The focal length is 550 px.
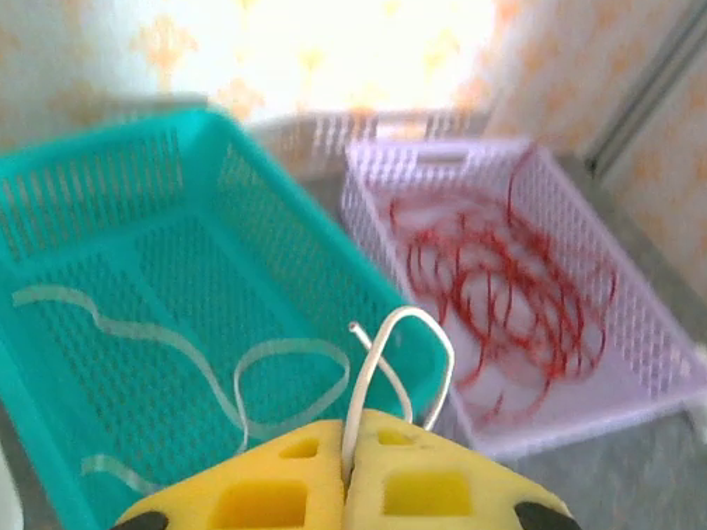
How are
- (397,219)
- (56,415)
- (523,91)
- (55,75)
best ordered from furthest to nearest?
(523,91) > (397,219) > (55,75) > (56,415)

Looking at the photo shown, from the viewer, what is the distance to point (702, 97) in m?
0.697

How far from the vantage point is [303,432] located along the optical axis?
0.276ft

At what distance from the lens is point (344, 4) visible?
51.2 centimetres

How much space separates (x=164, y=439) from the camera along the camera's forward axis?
0.423 m

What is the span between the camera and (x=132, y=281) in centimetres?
50.2

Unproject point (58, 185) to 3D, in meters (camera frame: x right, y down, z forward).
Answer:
(-0.253, -0.068, 0.465)

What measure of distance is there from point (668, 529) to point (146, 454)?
436 millimetres

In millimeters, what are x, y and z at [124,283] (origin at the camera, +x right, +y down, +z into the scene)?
(-208, 17, 499)

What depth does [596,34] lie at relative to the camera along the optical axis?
65.1 cm

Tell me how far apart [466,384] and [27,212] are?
0.413m

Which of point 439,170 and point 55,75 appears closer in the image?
point 55,75

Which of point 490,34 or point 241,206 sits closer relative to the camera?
point 241,206

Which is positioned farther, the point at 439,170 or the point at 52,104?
the point at 439,170

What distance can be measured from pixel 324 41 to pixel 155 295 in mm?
293

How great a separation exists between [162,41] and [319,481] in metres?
0.496

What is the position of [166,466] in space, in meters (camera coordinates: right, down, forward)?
(-0.138, 0.148, 0.412)

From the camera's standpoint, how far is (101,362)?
44.8 cm

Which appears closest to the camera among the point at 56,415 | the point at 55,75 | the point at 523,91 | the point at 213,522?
the point at 213,522

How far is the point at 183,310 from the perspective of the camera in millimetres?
496

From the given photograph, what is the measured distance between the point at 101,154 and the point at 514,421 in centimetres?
43.5

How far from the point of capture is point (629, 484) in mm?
497

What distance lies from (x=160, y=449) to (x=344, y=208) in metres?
0.304
